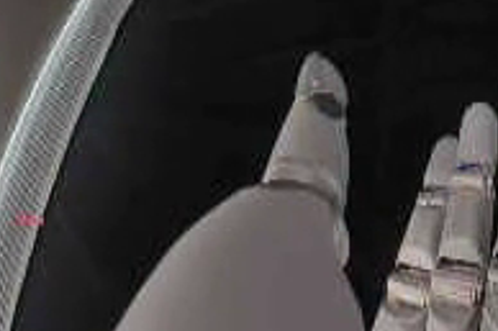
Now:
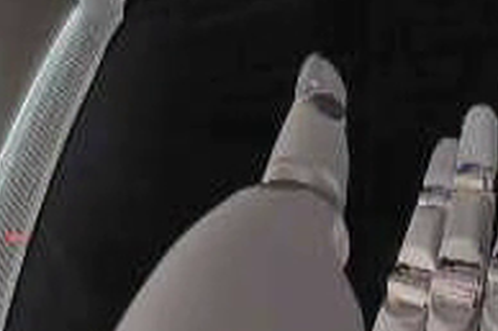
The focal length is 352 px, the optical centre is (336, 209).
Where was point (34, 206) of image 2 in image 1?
[45, 189]
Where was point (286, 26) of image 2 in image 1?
[297, 7]
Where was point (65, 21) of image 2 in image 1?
[75, 4]
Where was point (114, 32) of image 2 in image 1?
[124, 14]
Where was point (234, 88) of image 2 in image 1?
[246, 69]
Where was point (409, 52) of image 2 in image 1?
[422, 34]
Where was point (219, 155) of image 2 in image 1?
[230, 136]
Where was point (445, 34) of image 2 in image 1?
[459, 16]
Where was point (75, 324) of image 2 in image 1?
[87, 306]
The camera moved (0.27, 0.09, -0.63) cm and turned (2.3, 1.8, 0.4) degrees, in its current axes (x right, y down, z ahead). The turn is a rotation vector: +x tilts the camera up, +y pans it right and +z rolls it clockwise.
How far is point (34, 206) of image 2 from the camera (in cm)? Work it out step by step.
In image 1: (45, 189)
Lens distortion: too large to triangulate
Depth by eye ≈ 123.5 cm
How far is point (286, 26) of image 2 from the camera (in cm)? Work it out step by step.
In image 1: (297, 7)
Lens distortion: too large to triangulate
Depth by eye ≈ 110.1 cm
